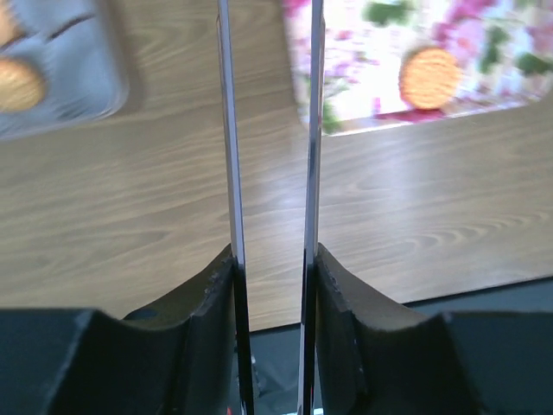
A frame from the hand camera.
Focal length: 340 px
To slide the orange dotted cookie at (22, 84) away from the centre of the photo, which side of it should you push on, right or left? right
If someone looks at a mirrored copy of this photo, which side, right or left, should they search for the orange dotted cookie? right
